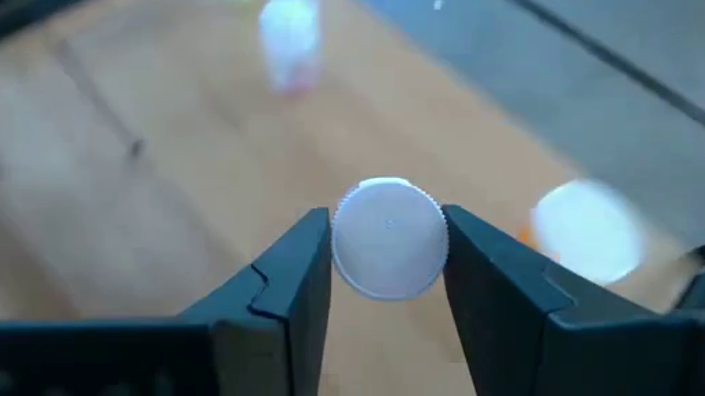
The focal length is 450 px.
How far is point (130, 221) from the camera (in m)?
0.41
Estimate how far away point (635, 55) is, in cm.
169.5
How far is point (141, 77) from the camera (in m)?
0.31
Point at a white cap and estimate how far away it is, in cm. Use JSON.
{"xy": [389, 224], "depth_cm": 9.5}
